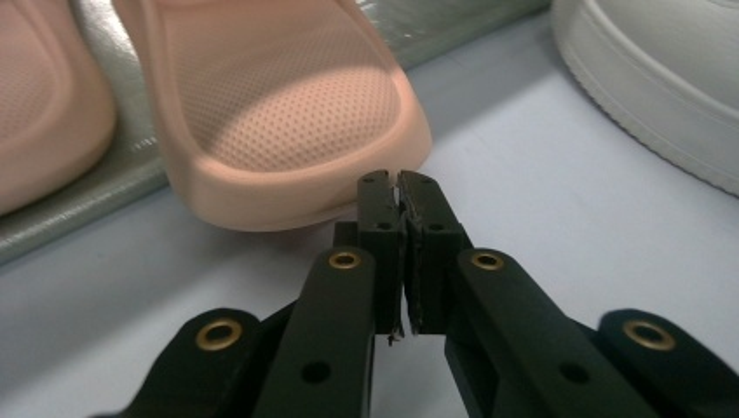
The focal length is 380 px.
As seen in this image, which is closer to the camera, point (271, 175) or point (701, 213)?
point (271, 175)

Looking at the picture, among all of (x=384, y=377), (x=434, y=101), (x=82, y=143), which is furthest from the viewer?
(x=434, y=101)

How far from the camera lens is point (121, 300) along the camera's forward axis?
121mm

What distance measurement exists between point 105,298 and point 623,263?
0.583 ft

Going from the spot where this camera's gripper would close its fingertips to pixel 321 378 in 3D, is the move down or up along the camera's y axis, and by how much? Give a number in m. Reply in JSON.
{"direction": "down", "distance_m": 0.022}

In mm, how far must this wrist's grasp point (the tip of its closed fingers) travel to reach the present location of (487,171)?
63

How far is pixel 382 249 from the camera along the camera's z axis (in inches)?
3.11

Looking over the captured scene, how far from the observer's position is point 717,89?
0.468 feet

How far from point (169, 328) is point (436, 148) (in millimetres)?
121

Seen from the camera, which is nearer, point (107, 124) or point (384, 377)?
point (384, 377)

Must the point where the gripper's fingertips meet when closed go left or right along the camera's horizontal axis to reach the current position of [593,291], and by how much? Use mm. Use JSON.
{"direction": "right", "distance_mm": 67}

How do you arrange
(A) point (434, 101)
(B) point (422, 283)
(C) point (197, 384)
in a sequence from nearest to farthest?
1. (C) point (197, 384)
2. (B) point (422, 283)
3. (A) point (434, 101)

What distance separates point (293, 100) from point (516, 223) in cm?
9.3

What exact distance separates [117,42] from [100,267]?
0.440ft

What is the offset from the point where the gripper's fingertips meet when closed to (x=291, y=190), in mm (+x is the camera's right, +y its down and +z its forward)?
(-30, -7, -15)

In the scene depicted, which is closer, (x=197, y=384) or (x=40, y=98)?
(x=197, y=384)

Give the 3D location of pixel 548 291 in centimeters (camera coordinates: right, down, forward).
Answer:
(6.1, 2.8, 12.8)

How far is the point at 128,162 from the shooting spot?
0.147m

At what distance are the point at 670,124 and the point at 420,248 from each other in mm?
147

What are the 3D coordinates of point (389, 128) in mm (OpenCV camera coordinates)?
(6, -24, 110)

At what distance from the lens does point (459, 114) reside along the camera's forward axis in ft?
0.581

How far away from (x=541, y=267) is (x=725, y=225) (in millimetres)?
81

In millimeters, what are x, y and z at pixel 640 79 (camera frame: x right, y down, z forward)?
(116, -56, 161)

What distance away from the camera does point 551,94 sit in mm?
188

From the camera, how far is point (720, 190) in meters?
0.157

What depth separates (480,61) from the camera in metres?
0.202

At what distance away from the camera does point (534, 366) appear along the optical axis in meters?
0.051
